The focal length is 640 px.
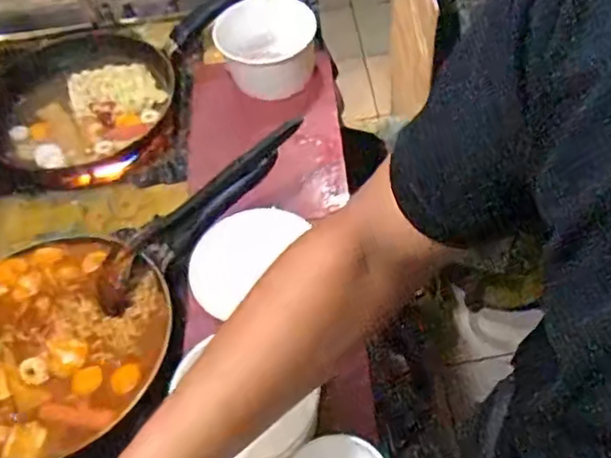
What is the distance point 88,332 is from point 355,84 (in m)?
1.628

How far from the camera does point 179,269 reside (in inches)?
26.23

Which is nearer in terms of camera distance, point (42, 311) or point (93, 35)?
point (42, 311)

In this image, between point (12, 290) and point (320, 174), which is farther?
point (320, 174)

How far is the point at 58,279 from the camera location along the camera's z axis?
68.2cm

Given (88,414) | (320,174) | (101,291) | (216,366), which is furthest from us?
(320,174)

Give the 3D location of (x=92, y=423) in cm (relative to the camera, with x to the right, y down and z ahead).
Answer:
(-18.7, 17.4, 59.0)

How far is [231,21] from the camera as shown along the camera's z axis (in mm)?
843

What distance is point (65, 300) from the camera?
66.5 cm

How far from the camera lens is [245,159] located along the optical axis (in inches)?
25.43

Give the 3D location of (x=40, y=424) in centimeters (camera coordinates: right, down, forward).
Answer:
(-23.4, 17.5, 59.7)

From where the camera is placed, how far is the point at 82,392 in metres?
0.611

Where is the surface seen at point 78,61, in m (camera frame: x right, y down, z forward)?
(-0.298, -0.222, 0.898)

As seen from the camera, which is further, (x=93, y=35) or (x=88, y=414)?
(x=93, y=35)

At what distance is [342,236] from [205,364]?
12.7 centimetres

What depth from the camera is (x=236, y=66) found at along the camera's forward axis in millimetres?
810

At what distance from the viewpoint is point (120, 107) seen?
845 millimetres

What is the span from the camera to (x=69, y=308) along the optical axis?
66.0 cm

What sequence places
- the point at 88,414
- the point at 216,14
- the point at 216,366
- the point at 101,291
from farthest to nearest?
the point at 216,14, the point at 101,291, the point at 88,414, the point at 216,366

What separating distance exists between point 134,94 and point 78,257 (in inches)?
10.38

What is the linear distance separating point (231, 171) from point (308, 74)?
23.1 cm

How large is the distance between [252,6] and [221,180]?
0.309 m

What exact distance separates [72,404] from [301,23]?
535mm
